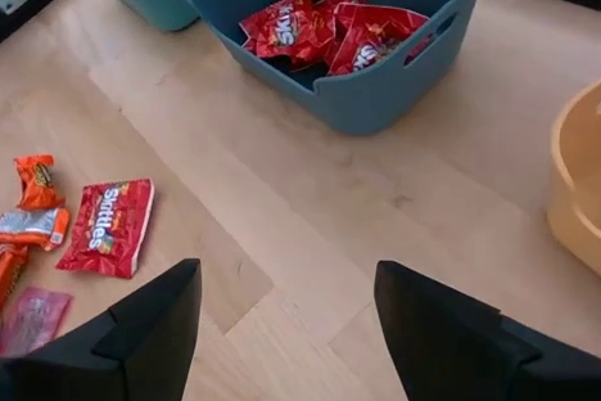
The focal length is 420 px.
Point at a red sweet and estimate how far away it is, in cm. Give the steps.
Pixel: (116, 202)
Edges: (95, 270), (118, 183)
Size in the image = sqrt((118 - 95)^2 + (270 - 183)^2) = 90 px
True size ≈ 7.8 cm
Depth = focal length * true size / size in the image = 420 * 7.8 / 90 = 36.4 cm
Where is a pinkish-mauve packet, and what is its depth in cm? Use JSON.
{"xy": [39, 309], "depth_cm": 33.4}
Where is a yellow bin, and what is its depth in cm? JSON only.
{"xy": [596, 134], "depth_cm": 21.4}
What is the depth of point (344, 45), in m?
0.314
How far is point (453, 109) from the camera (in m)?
0.295
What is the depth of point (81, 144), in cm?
41.8
